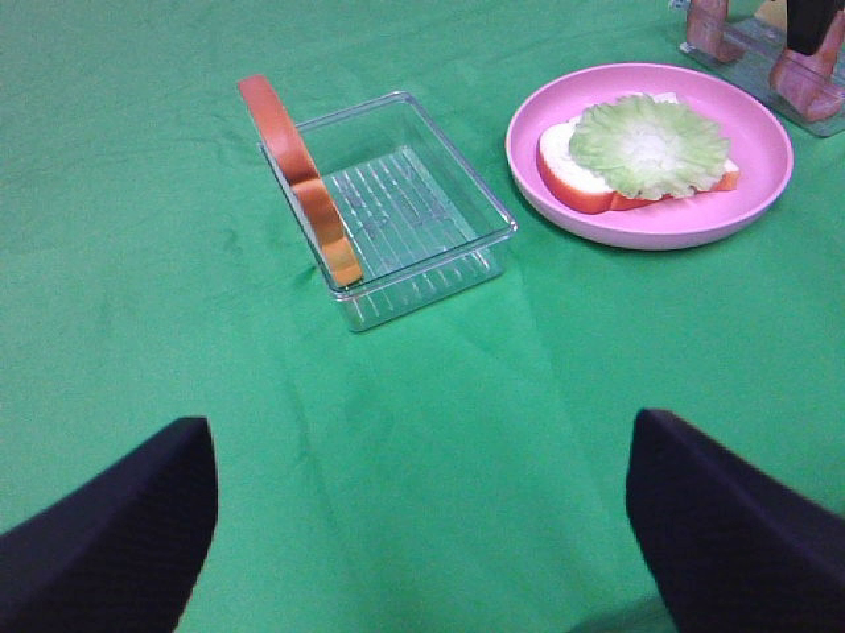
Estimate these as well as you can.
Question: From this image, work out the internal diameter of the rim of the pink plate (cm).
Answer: 19.9 cm

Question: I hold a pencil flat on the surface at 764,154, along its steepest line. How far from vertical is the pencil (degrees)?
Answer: 40°

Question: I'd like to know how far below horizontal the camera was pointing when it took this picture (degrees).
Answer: 52°

